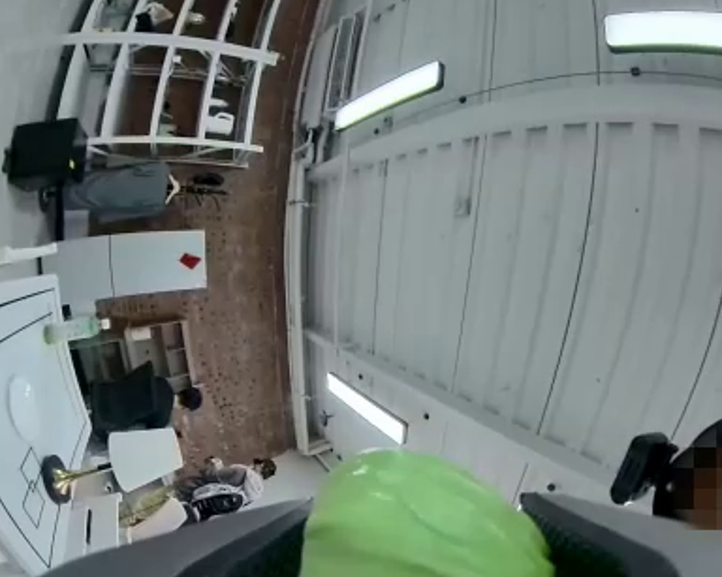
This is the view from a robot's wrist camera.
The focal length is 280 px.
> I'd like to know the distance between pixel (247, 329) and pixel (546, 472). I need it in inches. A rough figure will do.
About 137 inches.
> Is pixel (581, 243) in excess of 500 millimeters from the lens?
yes
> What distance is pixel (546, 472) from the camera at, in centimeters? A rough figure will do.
Estimated at 129 centimeters.
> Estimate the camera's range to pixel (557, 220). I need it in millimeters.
Looks like 1397 millimeters.
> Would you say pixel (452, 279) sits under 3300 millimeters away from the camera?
yes
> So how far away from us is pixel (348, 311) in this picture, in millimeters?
Roughly 3215 millimeters from the viewpoint.
